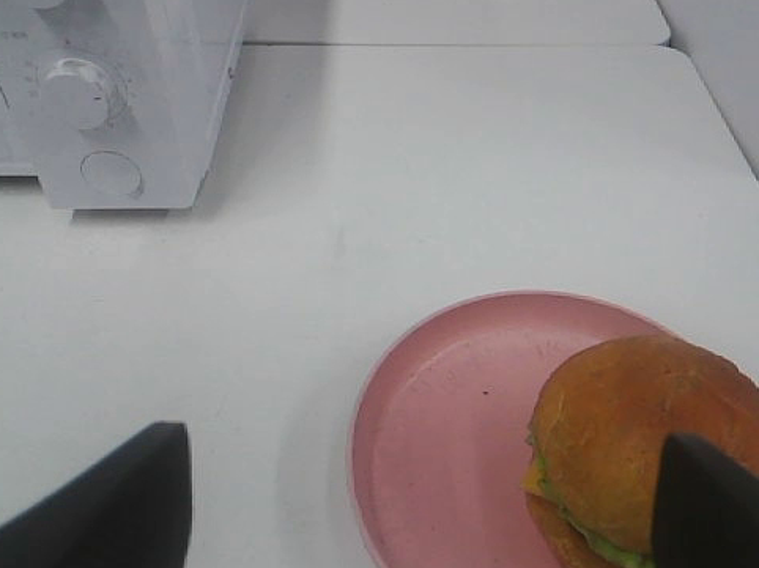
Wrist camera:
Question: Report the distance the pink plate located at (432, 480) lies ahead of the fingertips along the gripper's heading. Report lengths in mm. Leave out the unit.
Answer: 227

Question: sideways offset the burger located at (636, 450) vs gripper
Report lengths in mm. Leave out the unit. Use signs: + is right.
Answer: +81

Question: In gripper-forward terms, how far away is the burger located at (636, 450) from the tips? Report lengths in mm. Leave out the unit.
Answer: 152

